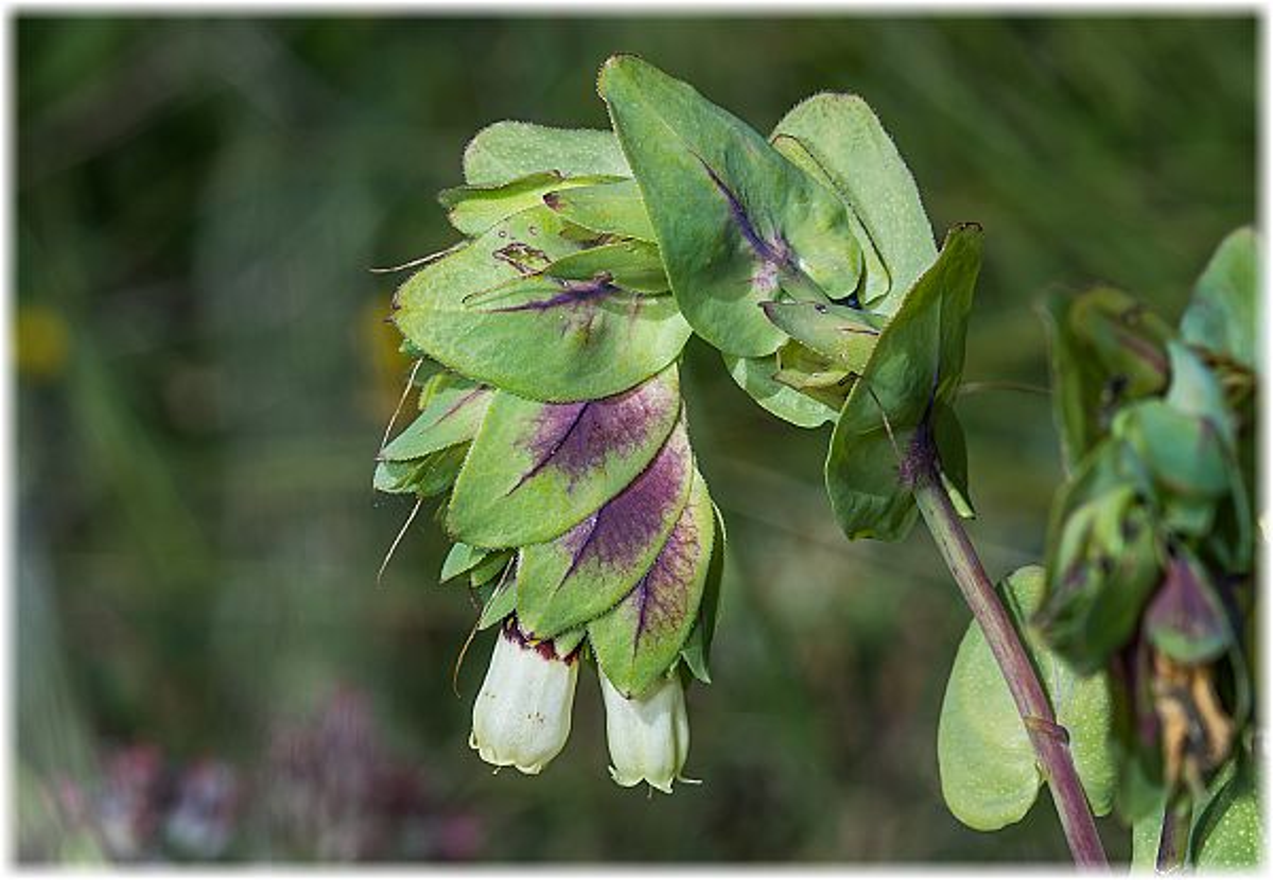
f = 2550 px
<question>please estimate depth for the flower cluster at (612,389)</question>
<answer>21.7 cm</answer>
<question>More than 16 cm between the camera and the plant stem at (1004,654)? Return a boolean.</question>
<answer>True</answer>
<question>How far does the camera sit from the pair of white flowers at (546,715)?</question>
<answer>23.8 cm</answer>
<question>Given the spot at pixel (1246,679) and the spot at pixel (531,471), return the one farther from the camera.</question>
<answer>The spot at pixel (531,471)</answer>
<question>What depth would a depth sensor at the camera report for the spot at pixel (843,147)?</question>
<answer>22.9 cm</answer>
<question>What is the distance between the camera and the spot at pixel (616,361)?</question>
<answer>21.7 cm</answer>
